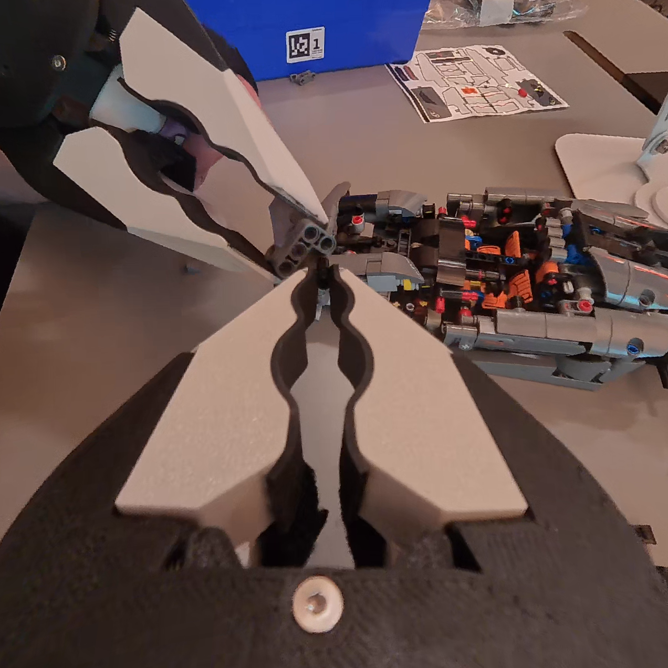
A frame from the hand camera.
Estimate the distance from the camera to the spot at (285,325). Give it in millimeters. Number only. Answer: 102
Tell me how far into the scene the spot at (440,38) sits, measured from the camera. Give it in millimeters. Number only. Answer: 509
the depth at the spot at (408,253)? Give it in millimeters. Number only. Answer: 259
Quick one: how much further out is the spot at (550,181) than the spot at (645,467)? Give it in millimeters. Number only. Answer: 132
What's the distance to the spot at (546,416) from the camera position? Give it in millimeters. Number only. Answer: 243
